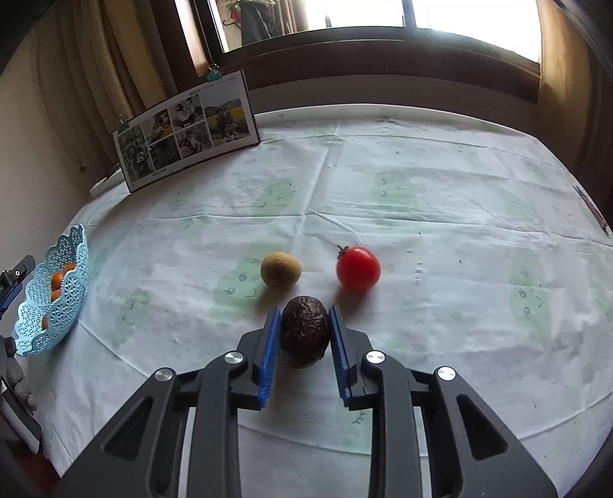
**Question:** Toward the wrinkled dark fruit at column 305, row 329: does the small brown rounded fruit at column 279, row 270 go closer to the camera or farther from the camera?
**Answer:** closer

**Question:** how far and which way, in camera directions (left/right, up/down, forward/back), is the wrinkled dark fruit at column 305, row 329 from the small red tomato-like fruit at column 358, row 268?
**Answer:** left 0.033 metres; down 0.025 metres; back 0.040 metres

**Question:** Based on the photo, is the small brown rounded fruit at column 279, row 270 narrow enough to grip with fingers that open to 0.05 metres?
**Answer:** yep

